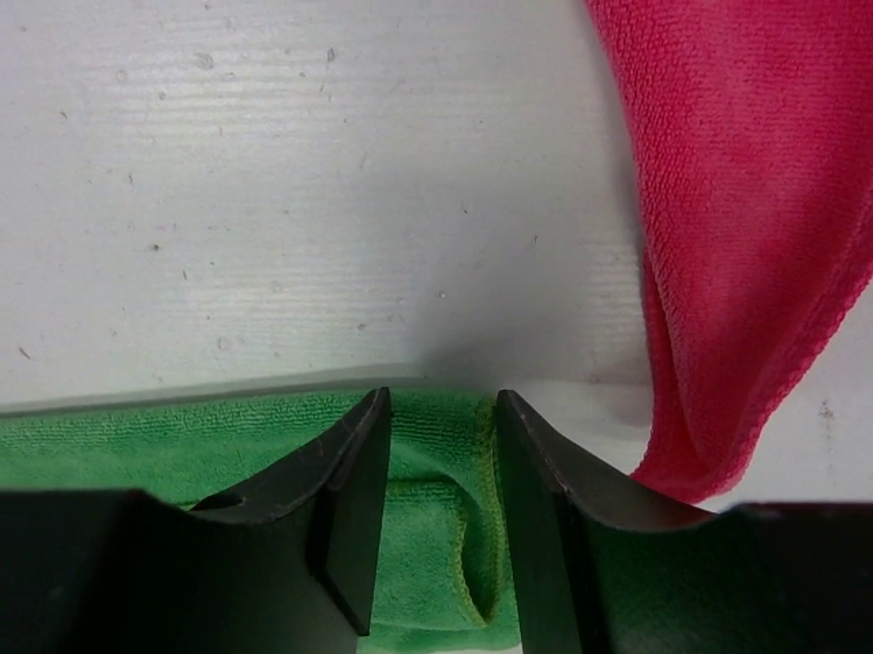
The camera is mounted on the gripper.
Which way, left or right, should the robot turn its wrist to bring the pink towel at <746, 94> to the middle of the picture?
right
Starting from the middle of the photo, should the arm slide right or left to touch the pink towel at <746, 94>?
right
